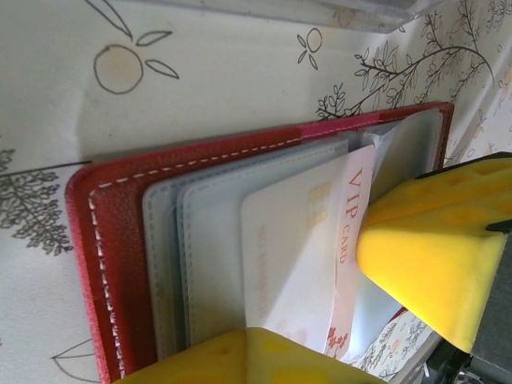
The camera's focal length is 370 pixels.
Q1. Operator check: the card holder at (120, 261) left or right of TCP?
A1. Left.

